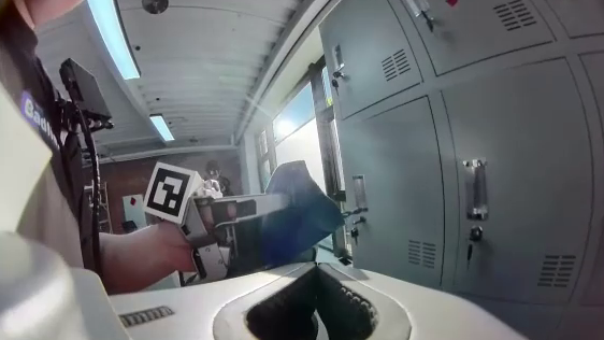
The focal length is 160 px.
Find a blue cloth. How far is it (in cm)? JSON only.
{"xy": [312, 217], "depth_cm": 22.9}
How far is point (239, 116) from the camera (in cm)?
300.1
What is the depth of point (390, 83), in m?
0.339
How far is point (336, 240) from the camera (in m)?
1.662
